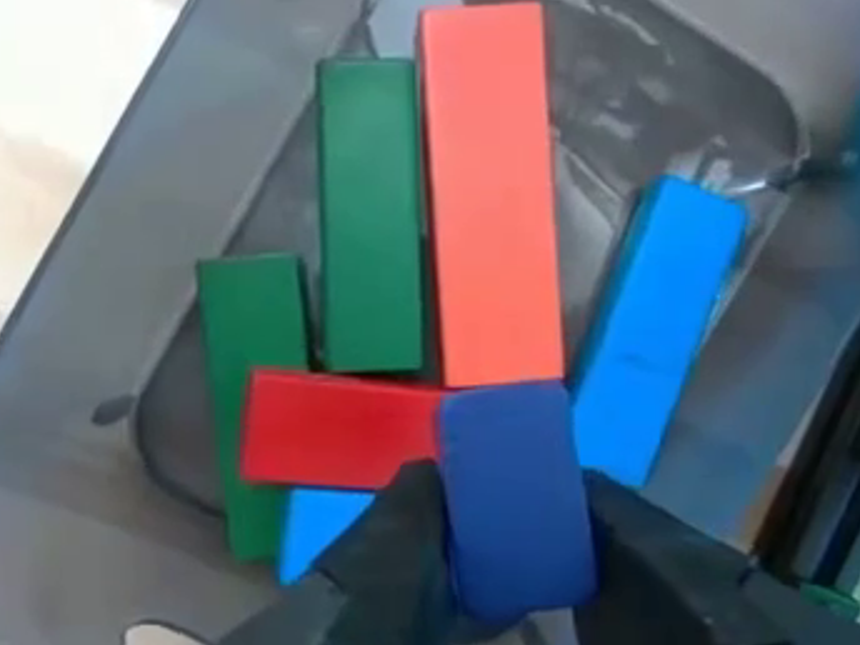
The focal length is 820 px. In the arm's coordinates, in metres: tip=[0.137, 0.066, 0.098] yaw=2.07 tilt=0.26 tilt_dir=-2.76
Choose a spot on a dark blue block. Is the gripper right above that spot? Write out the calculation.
Dark blue block: at (511, 493)
Where the gripper would land: (508, 498)
Gap right in the picture: about -0.002 m
Gap up in the picture: about 0.006 m
Picture right, in the arm's axes = (cos(yaw), sin(yaw)) = (cos(2.07), sin(2.07)) = (-0.479, 0.878)
Picture up, in the arm's axes = (-sin(yaw), cos(yaw)) = (-0.878, -0.479)
Move = gap right * picture right + gap up * picture up = -0.002 * (-0.479, 0.878) + 0.006 * (-0.878, -0.479) = (-0.004, -0.005) m
New position = tip + move = (0.137, 0.066) + (-0.004, -0.005) = (0.133, 0.061) m
Distance to move = sqrt((-0.004)^2 + (-0.005)^2) = 0.006 m
Lined up (within 0.02 m)? 0.006 < 0.02, so yes
